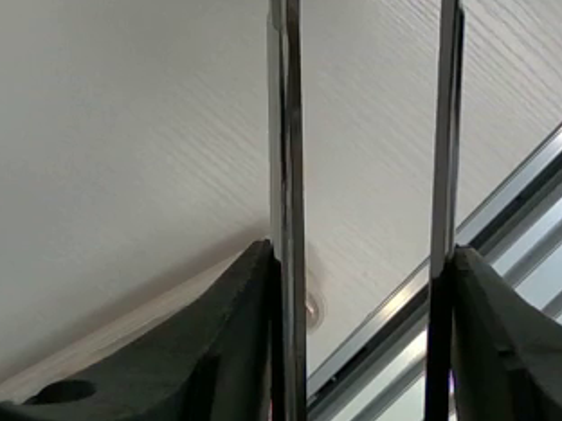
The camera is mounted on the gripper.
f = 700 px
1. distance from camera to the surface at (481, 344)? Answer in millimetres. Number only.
95
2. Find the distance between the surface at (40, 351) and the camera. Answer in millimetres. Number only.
381
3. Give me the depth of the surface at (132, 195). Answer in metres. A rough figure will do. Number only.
0.35
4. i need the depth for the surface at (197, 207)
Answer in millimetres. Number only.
349
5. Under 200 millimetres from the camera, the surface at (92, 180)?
no
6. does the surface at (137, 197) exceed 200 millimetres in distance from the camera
yes
